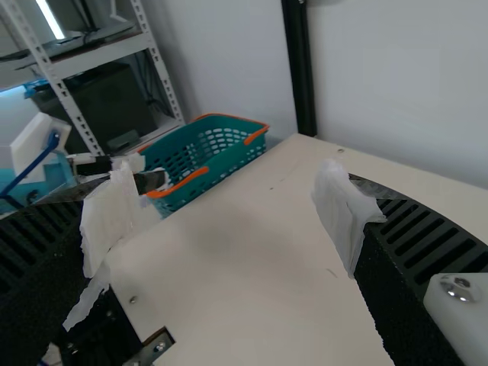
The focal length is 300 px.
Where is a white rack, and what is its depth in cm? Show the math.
Pixel: (58, 70)
Edge pixels: (47, 79), (152, 38)
Size in pixels = sqrt((152 - 47)^2 + (79 - 38)^2) = 113 px
Physical size: about 39.8 cm
Distance = focal length * physical size / size in pixels = 300 * 39.8 / 113 = 105.7 cm
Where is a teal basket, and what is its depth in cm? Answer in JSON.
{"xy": [206, 150], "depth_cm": 98.5}
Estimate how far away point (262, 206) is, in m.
0.644
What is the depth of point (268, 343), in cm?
41.8
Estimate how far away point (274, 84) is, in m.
0.881
